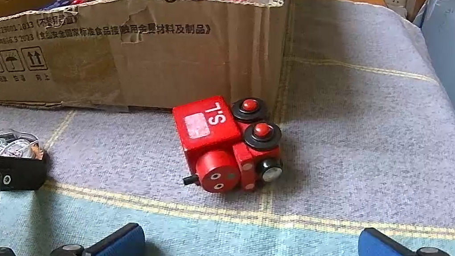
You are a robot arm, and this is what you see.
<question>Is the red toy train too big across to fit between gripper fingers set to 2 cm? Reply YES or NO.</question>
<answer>YES.</answer>
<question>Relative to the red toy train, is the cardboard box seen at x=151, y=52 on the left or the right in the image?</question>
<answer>left</answer>
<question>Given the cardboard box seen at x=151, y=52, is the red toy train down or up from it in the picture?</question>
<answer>down</answer>
